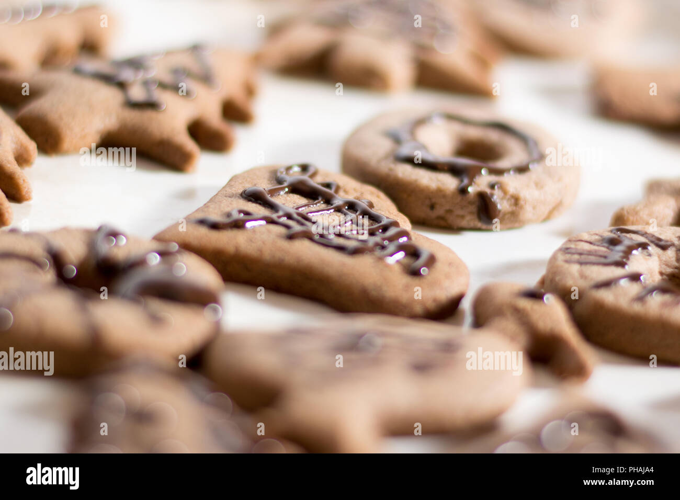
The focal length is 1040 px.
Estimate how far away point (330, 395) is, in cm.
17.1
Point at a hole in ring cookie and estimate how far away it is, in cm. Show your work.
Position in the image: (478, 149)
Edges: (455, 147), (505, 152)
Span in pixels = √((505 - 455)² + (152 - 147)²) = 50 px
True span ≈ 1.3 cm
Distance from the camera = focal length × true span / span in pixels = 1040 × 1.3 / 50 = 27.0 cm
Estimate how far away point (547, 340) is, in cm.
19.7
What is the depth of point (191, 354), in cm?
18.6
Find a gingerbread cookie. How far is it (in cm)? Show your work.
Position in the image: (365, 380)
Edges: (210, 377), (528, 377)
Span in pixels = 528 - 210 = 318 px
True span ≈ 5.4 cm
Distance from the camera = focal length × true span / span in pixels = 1040 × 5.4 / 318 = 17.7 cm
